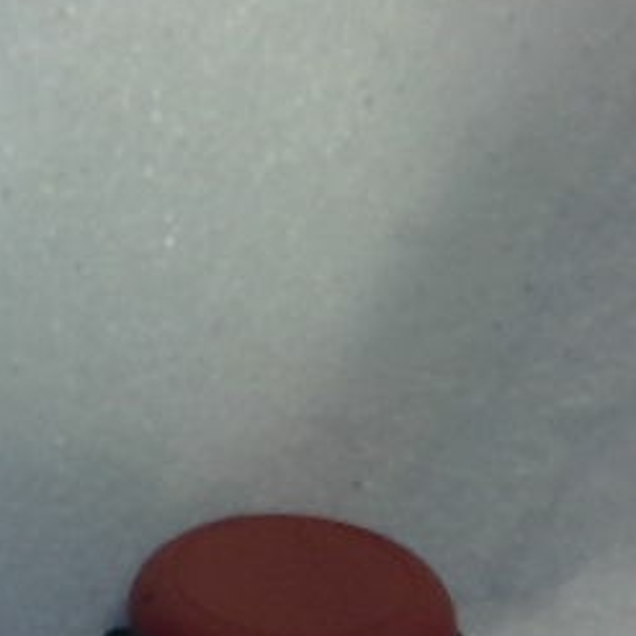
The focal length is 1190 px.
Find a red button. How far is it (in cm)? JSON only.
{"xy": [299, 621], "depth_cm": 14.1}
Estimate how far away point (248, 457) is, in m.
0.160
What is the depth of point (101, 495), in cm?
16.1
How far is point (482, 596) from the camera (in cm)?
16.7
